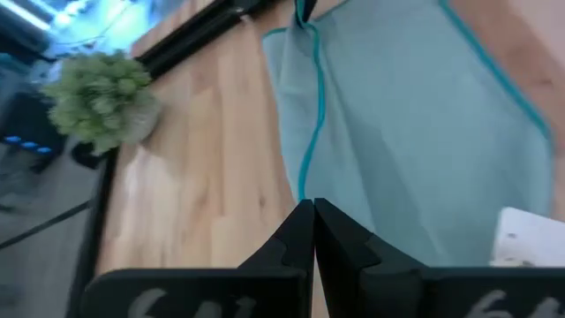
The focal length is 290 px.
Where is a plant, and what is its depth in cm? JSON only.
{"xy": [102, 80], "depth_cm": 37.6}
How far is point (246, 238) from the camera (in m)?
0.303
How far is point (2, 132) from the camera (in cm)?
240.9
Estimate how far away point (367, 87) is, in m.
0.296
